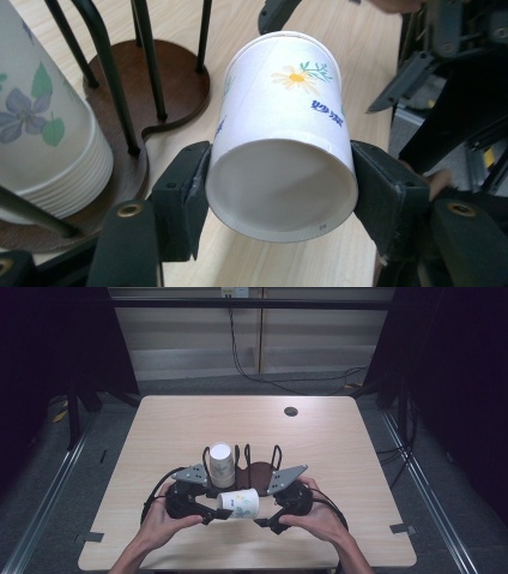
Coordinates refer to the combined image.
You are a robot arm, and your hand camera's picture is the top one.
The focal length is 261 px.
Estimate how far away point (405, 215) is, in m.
0.066
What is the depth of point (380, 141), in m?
0.268
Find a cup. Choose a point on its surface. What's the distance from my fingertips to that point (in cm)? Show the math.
Where the fingertips would meet: at (276, 160), depth ≈ 11.4 cm
Cup: at (281, 120), depth ≈ 7.5 cm
Forward = object depth - fingertip depth = 7.5 - 11.4 = -3.9 cm
Right of the fingertips ≈ -0.2 cm
Down from the fingertips ≈ -1.4 cm
Total distance = √(forward² + right² + down²) = √((-3.9)² + (-0.2)² + (-1.4)²) = 4.1 cm
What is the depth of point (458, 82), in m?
0.344
